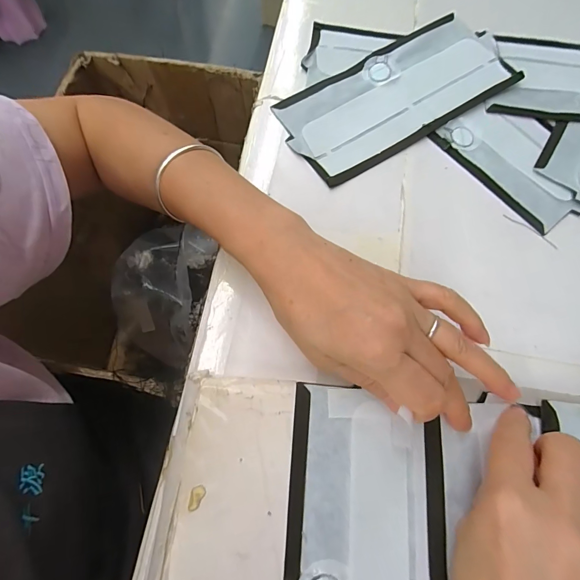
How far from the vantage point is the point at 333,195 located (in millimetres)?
311

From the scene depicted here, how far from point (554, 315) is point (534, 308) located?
0.02 meters

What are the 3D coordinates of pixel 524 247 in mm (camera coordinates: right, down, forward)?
(203, -37, 301)

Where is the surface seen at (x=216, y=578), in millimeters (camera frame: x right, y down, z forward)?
(-42, 165, 200)

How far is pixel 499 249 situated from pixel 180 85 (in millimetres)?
417

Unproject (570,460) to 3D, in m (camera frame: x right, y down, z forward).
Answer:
(0.141, 0.086, 0.175)

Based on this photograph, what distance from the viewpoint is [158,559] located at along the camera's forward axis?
0.670 feet

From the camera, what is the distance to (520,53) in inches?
14.12

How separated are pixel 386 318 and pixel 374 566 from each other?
146mm

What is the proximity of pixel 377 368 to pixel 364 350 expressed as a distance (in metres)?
0.01

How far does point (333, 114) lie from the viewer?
0.34 meters

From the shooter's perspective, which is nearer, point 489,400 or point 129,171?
point 489,400

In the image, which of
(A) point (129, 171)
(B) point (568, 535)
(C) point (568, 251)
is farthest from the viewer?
(C) point (568, 251)

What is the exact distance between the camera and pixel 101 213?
53.2cm

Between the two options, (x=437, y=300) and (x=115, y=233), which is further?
(x=115, y=233)

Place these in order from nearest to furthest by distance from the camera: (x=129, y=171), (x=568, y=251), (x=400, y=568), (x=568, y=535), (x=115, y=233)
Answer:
(x=568, y=535) → (x=400, y=568) → (x=129, y=171) → (x=568, y=251) → (x=115, y=233)

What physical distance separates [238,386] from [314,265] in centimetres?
9.7

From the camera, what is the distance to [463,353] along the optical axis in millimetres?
202

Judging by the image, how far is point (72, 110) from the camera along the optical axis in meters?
0.27

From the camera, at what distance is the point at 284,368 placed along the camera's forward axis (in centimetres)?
26.3

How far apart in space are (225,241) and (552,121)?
349 mm

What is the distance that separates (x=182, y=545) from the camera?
8.03 inches

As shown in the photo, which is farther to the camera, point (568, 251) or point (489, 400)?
point (568, 251)
